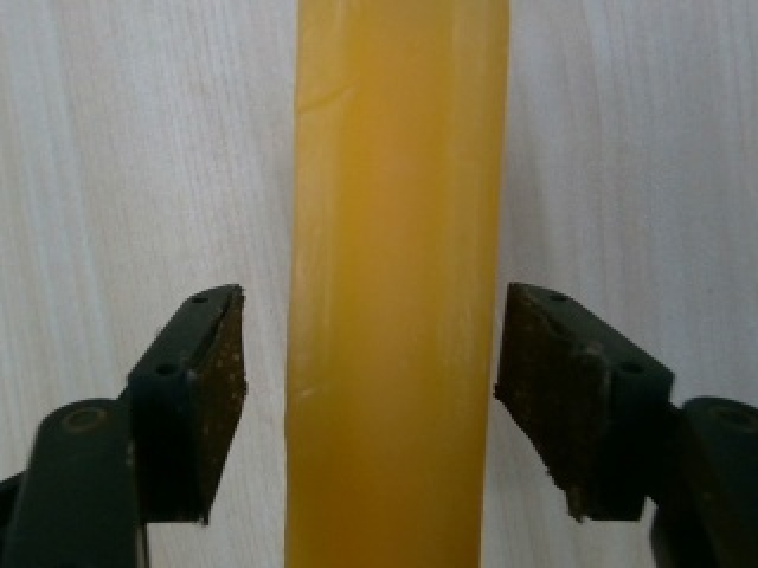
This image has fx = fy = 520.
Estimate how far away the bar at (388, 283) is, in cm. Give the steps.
True span ≈ 2.7 cm
Opposite edges: (292, 280), (496, 287)
Span in pixels = √((496 − 292)² + (287 − 280)²) = 204 px
Depth = focal length × true span / span in pixels = 520 × 2.7 / 204 = 6.9 cm
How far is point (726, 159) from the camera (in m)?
0.133
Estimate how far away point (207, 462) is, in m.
0.076
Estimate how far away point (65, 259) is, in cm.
15.1
